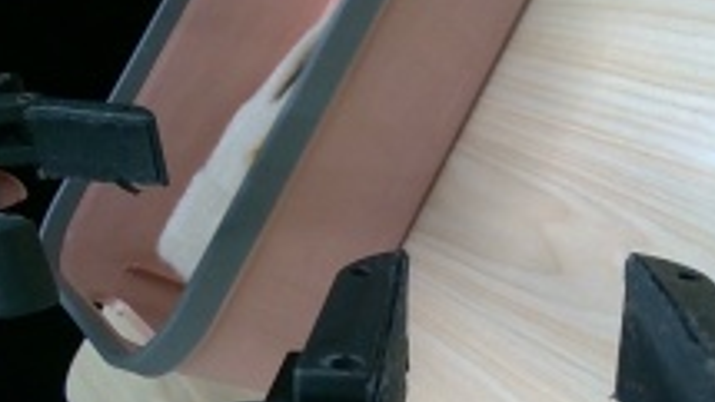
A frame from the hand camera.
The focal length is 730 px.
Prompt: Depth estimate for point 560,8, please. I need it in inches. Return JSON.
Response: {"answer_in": 12.9}

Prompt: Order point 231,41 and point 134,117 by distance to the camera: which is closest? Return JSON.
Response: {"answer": "point 134,117"}

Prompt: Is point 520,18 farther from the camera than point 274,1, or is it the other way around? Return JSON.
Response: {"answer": "point 274,1"}

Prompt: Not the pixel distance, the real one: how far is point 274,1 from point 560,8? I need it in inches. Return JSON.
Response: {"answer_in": 7.8}

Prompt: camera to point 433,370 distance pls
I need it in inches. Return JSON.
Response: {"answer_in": 11.5}

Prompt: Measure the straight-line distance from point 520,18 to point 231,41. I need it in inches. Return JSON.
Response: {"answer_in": 7.4}

